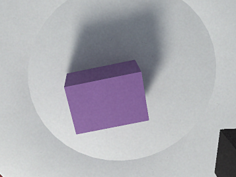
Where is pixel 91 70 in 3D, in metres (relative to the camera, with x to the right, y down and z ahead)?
(-0.020, -0.014, 0.243)

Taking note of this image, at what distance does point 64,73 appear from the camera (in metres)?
0.247

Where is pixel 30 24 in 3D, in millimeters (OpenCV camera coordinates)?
(-65, -47, 228)

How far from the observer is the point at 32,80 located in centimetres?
24.6

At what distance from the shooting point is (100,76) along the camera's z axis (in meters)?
0.226

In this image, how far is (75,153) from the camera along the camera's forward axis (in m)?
0.272

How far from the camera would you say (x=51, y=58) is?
0.792ft

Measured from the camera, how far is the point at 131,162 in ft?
0.918

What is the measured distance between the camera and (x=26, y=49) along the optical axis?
236mm

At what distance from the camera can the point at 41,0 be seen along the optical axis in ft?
0.730

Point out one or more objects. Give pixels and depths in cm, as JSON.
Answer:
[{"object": "block", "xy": [106, 97], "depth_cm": 22.3}, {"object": "plate", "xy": [111, 12], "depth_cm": 23.4}]
